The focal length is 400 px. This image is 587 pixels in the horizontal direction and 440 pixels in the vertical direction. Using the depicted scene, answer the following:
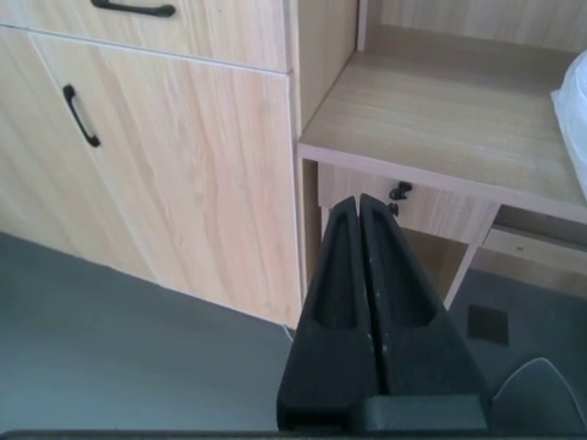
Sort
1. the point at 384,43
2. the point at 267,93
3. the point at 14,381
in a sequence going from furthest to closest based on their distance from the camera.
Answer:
the point at 14,381 → the point at 384,43 → the point at 267,93

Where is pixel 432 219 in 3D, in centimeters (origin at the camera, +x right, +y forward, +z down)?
(21.1, 59.6, 0.0)

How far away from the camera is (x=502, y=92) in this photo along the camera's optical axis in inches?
24.89

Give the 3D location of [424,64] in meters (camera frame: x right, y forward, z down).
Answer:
(0.231, 0.692, -0.273)

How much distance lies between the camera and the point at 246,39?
48.4 centimetres

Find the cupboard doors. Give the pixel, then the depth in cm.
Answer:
[171, 146], 65.2 cm

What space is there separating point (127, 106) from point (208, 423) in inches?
26.38

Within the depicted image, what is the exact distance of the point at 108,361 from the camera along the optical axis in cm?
96.6

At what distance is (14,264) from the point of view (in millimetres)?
1144

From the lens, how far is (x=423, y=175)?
52.9 centimetres

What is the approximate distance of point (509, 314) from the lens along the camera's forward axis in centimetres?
100.5

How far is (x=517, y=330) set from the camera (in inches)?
38.55

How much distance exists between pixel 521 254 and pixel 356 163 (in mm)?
288

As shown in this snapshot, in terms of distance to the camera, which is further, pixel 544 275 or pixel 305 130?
pixel 544 275

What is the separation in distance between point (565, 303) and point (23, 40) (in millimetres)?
1279

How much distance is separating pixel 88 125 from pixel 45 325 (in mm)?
611

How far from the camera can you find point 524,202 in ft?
1.649

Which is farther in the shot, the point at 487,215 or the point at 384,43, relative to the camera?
the point at 384,43
